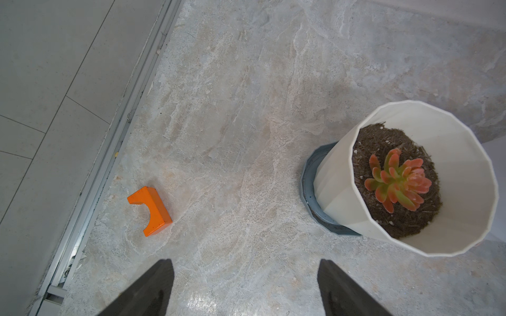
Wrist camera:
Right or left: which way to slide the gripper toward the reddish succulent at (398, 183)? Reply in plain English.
To reach the reddish succulent at (398, 183), the hand has to go right.
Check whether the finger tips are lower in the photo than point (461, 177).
Yep.
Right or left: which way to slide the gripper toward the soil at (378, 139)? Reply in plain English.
To reach the soil at (378, 139), the hand has to go right.
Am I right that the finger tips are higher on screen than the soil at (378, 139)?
Nope.
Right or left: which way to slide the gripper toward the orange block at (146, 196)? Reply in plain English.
To reach the orange block at (146, 196), the hand has to go left.
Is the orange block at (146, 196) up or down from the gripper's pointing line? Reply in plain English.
In the gripper's own frame, the vertical direction toward the orange block at (146, 196) is down.
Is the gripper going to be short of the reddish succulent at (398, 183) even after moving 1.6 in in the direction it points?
Yep
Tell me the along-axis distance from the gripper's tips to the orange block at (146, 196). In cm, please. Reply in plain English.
Depth-wise, along the approach, the orange block at (146, 196) lies in front of the fingers by 14.5 cm.
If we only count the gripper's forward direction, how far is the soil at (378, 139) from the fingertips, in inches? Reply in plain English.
Along the gripper's pointing direction, the soil at (378, 139) lies ahead of the fingertips by 5.6 in.
